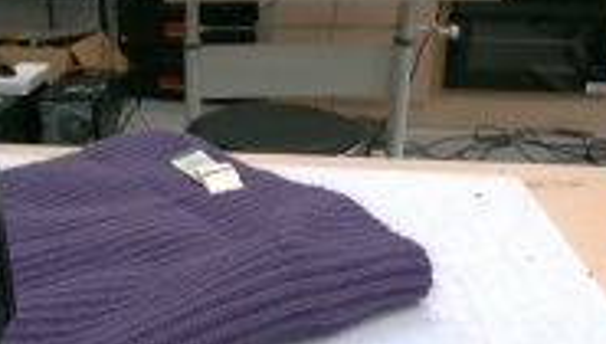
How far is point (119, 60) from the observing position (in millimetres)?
2912

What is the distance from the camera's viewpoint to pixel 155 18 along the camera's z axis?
289.6 centimetres

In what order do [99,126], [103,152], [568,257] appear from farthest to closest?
[99,126]
[103,152]
[568,257]

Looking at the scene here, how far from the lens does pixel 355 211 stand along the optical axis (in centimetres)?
32.4

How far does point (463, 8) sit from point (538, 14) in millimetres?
277

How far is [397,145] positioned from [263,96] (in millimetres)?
419

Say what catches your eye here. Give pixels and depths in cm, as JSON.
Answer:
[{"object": "beanie", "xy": [158, 263], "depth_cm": 29.4}]

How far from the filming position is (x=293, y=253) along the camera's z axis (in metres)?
0.274

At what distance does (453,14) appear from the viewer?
2.667m

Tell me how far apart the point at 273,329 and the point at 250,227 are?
0.251ft

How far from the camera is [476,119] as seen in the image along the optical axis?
9.114 feet

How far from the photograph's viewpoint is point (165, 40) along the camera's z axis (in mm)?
2928

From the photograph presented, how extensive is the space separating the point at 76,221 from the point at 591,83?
8.984ft

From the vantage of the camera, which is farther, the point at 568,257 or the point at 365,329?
the point at 568,257

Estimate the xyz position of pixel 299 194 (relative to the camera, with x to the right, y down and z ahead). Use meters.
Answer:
(-0.002, 0.011, 0.337)

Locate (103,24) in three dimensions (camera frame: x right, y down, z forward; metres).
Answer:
(-0.882, -0.650, 3.066)

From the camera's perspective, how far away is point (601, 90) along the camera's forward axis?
2.749 meters
